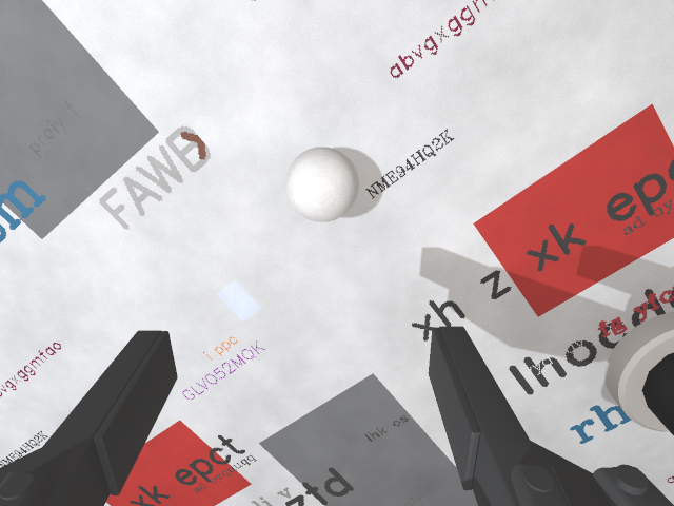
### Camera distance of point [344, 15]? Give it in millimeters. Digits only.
239

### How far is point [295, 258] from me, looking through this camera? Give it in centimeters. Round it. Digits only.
29

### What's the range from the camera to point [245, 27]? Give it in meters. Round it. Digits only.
0.24

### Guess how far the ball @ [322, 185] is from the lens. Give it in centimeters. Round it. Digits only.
23

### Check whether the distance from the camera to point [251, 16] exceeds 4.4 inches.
yes

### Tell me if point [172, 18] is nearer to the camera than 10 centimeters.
no

